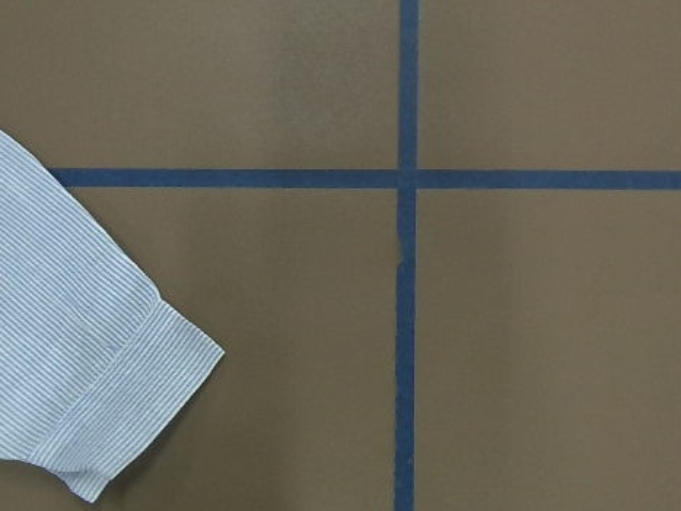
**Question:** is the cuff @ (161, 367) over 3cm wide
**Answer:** Yep

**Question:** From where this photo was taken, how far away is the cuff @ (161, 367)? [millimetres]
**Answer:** 350mm

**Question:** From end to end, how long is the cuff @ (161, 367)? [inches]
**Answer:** 4.1in

